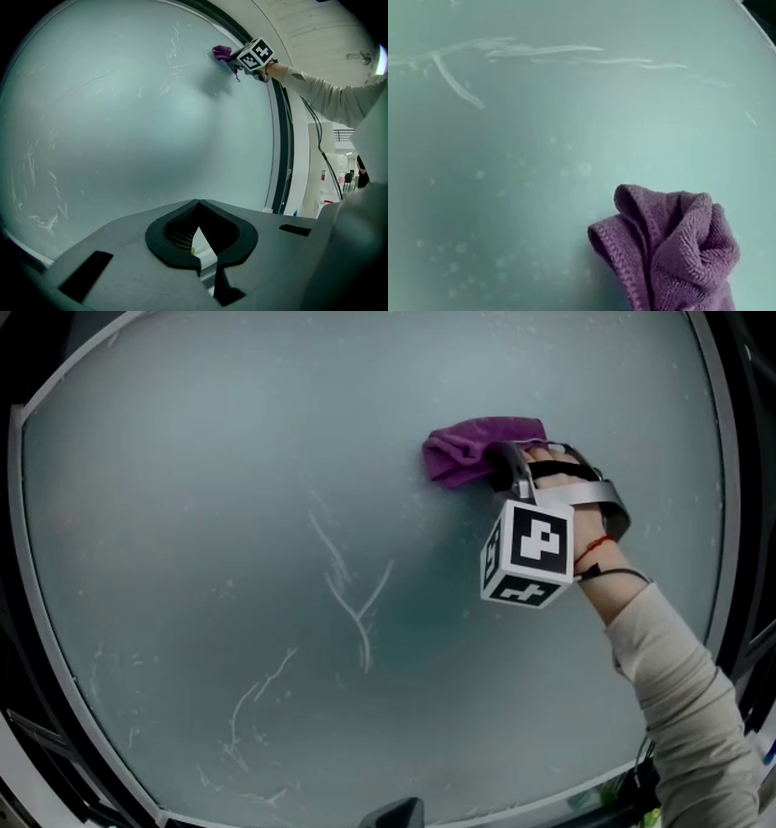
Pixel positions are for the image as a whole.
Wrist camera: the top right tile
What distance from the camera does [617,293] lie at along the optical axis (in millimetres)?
97

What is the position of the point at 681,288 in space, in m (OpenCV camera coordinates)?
(0.043, 0.062, 0.074)

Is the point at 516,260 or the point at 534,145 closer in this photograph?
the point at 516,260

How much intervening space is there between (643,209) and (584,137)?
70 millimetres

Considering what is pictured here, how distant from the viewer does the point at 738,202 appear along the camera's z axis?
0.442 ft

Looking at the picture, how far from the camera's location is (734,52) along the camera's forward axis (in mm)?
294

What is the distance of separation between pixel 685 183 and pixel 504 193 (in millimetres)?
122

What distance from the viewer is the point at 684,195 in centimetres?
9.8

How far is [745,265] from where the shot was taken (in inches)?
4.15

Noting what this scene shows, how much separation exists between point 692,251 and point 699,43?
0.316 m

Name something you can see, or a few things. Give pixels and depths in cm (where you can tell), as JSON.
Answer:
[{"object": "cloth", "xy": [672, 251], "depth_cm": 8.2}, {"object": "glass", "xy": [537, 127]}]

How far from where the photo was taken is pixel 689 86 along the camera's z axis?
0.204 m

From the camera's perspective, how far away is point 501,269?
0.102 m

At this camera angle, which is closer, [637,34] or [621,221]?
[621,221]

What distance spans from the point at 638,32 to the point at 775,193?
0.816 feet

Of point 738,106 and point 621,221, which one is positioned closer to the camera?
point 621,221

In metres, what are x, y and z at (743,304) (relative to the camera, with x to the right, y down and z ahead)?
(0.110, 0.105, 0.089)

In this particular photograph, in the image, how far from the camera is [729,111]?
197mm
